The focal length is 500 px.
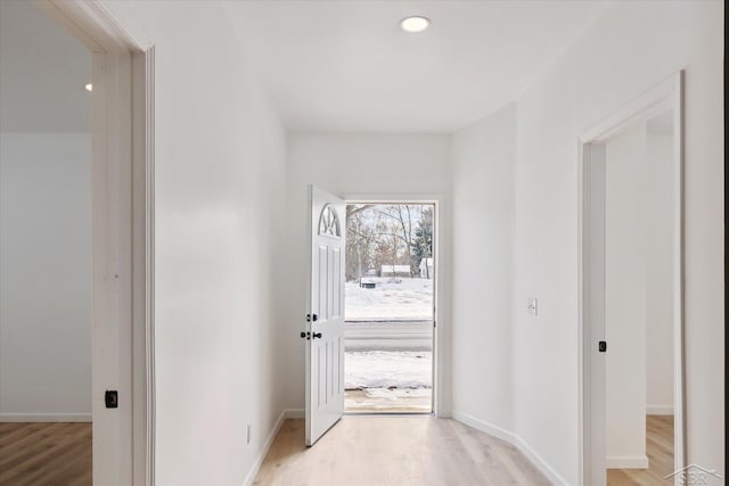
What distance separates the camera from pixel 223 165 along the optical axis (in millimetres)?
2520

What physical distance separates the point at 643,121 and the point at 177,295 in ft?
6.91

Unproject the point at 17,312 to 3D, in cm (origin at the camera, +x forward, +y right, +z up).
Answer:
(433, -297, -60)

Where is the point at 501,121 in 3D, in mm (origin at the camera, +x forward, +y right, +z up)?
(4043, 1099, 976)

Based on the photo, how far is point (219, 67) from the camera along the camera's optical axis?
2410 mm

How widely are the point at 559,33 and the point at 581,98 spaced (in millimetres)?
362

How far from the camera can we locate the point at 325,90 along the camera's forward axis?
3568 millimetres

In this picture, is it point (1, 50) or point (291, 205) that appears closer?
point (1, 50)

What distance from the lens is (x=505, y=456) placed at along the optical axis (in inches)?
141

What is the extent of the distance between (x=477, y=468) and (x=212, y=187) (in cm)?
252

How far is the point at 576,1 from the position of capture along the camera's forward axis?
2.34 m

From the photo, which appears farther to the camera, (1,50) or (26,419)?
(26,419)

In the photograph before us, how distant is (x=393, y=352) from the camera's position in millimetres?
7562

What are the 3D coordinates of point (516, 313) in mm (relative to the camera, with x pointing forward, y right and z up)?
(3828, 1153, -536)

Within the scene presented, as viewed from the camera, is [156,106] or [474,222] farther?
[474,222]

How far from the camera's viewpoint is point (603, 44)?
2475 millimetres

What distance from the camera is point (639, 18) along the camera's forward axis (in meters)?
2.16

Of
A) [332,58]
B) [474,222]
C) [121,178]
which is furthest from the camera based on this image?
[474,222]

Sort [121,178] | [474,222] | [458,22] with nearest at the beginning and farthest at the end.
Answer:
[121,178] < [458,22] < [474,222]

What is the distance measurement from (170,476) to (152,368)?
1.53 feet

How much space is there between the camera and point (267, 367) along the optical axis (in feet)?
12.4

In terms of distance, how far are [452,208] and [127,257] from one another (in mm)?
3517

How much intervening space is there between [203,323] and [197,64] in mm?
1090
